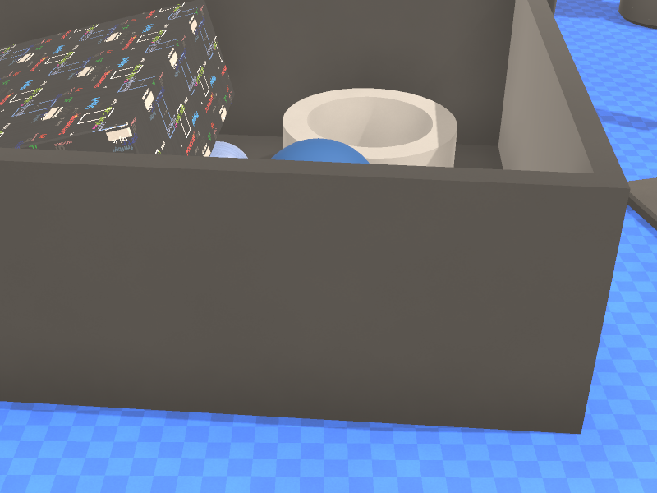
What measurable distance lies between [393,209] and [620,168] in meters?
0.09

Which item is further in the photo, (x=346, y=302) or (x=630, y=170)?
(x=630, y=170)

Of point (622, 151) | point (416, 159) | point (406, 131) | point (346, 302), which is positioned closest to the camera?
point (346, 302)

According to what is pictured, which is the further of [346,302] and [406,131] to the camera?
[406,131]

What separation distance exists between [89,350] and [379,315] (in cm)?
12.6

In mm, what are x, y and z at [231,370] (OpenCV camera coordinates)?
(-42, 53, 408)

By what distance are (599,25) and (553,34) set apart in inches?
17.02

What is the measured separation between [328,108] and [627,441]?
0.29m

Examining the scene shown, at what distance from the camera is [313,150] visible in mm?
468

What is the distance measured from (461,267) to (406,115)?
0.808 ft

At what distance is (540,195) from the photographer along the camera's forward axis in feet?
1.17

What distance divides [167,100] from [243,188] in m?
0.14

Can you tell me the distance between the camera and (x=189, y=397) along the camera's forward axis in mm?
417

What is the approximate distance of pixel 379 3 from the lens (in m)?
0.61

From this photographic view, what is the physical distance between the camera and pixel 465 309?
384 mm

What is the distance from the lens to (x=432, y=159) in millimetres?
543

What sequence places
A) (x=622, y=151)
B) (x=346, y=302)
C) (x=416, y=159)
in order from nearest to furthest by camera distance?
(x=346, y=302) → (x=416, y=159) → (x=622, y=151)

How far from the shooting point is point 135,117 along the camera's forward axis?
1.438 feet

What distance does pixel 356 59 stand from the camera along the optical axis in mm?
634

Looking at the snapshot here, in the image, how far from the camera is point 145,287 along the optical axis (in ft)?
1.28

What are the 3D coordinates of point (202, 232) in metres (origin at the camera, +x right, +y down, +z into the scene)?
(-0.049, -0.005, 0.374)

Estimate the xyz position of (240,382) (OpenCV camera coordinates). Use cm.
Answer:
(-3.8, 5.9, 41.1)
